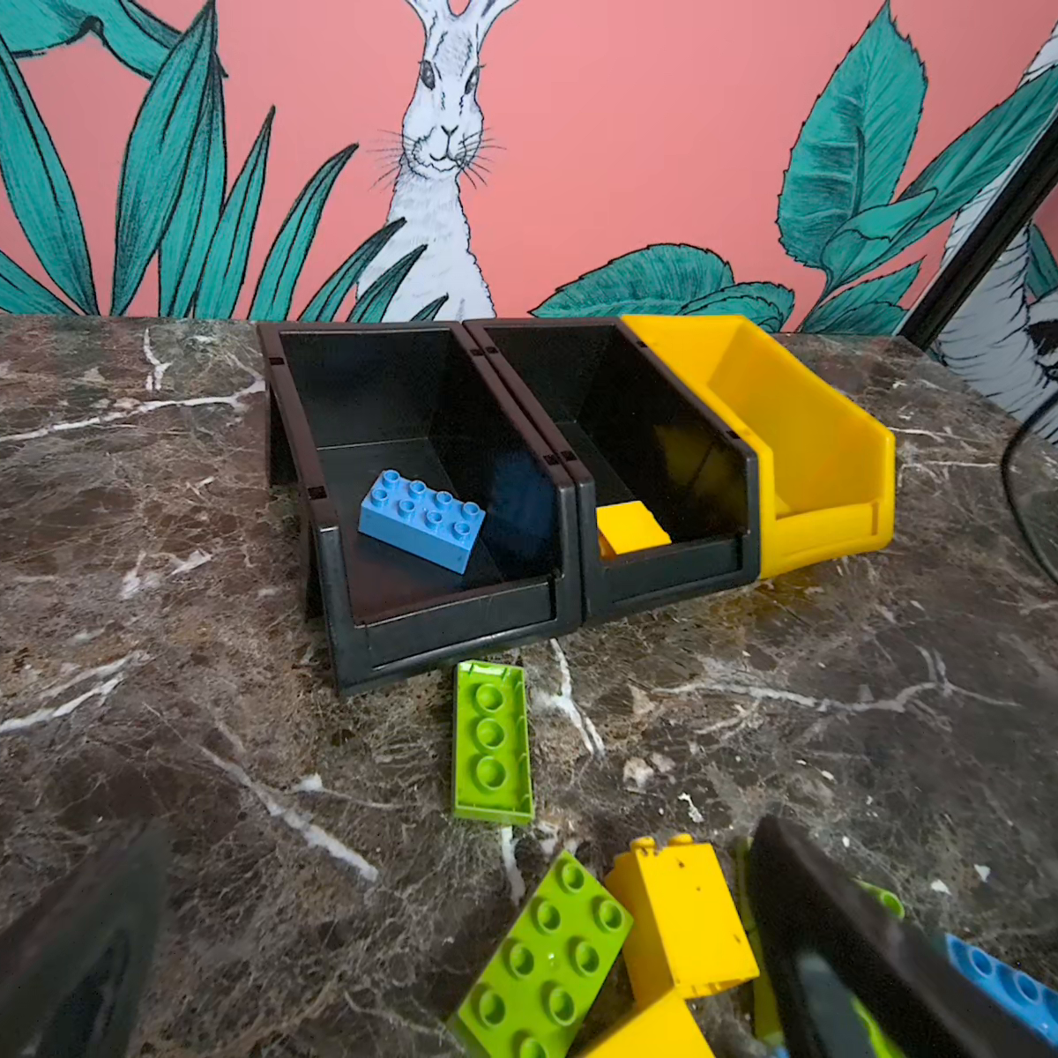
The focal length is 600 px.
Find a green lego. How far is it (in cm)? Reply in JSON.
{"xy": [522, 1011], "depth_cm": 18.7}
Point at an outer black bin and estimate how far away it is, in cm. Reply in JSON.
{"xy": [392, 394], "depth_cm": 36.8}
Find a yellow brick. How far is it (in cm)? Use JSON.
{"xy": [687, 945], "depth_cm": 19.8}
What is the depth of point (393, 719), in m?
0.266
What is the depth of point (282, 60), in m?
0.398
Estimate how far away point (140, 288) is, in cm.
46.1
